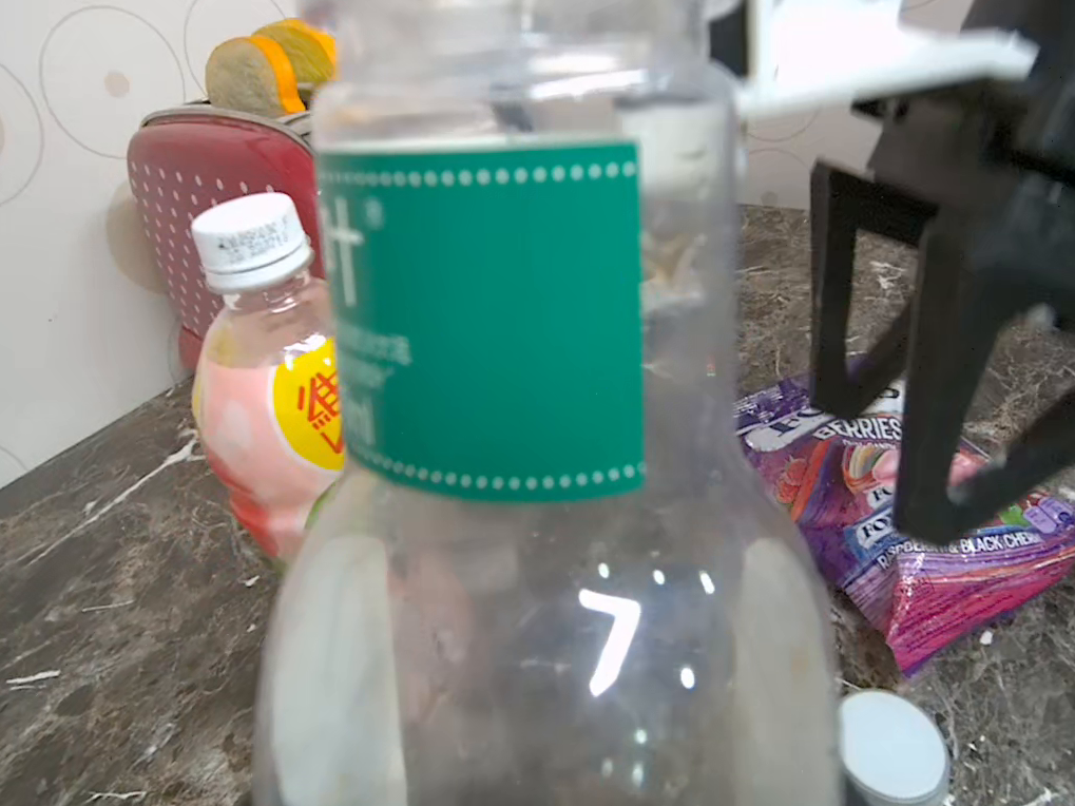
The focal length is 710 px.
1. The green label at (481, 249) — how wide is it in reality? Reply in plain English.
The physical width of the green label at (481, 249) comes out to 1.1 inches.
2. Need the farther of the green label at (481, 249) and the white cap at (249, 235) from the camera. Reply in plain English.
Measured from the camera, the farther of the green label at (481, 249) and the white cap at (249, 235) is the white cap.
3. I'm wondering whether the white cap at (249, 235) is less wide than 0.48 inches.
No
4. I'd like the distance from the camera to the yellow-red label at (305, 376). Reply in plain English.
Relative to the camera, the yellow-red label at (305, 376) sits at a depth of 8.3 inches.
